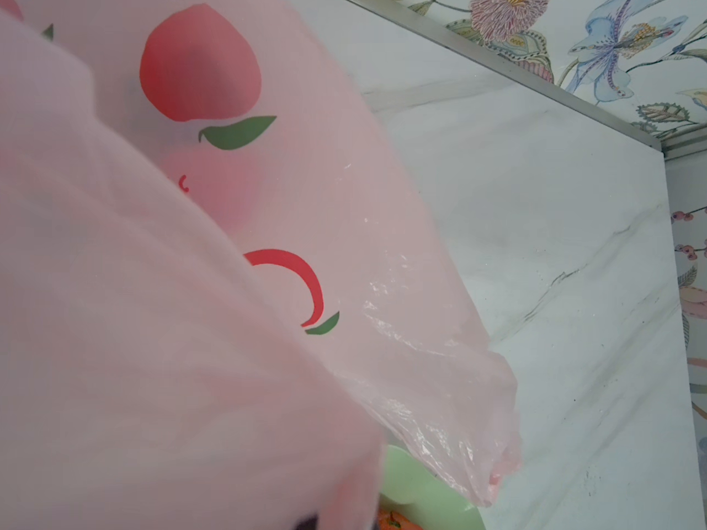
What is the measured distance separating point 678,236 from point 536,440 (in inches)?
20.02

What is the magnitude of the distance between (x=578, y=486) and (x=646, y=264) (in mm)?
315

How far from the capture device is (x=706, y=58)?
50.2cm

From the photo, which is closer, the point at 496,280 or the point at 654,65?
the point at 496,280

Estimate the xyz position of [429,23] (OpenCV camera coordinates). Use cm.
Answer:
(8.5, -25.7, 41.4)

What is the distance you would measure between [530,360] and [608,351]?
153mm

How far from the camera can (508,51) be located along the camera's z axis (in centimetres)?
47.9

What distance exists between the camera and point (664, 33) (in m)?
0.463

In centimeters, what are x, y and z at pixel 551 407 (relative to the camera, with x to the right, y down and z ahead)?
(21.4, 14.4, 43.0)

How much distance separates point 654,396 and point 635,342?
0.075 m

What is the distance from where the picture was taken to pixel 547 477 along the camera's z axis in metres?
0.416

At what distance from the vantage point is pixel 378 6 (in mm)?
378

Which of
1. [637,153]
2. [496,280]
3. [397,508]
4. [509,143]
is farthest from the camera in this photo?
[637,153]

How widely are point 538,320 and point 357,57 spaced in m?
0.327

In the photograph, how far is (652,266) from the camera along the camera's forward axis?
57.7cm

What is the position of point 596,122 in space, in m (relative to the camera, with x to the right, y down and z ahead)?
(0.343, -0.191, 0.541)

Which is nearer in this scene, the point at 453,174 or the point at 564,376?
the point at 453,174

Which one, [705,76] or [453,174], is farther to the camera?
[705,76]

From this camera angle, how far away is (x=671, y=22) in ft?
1.470

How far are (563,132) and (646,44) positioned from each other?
0.140 metres

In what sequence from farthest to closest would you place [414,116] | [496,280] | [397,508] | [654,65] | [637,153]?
[637,153] > [654,65] > [496,280] > [414,116] > [397,508]

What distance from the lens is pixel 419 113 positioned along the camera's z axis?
0.372 m

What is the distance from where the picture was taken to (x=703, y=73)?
0.530m
